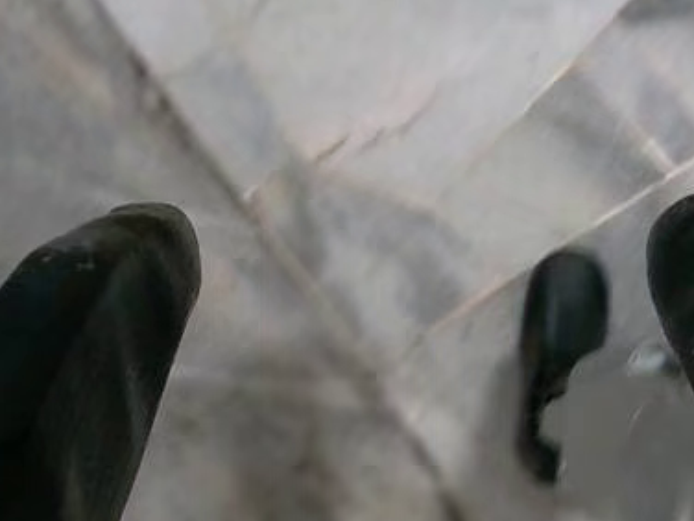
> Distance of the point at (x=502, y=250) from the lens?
0.655 m.
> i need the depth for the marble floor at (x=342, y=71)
0.681 m.
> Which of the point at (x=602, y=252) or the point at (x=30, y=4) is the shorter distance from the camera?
The point at (x=602, y=252).
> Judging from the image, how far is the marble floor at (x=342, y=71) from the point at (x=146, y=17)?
0.206 m.
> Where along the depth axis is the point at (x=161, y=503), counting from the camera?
0.733 m.
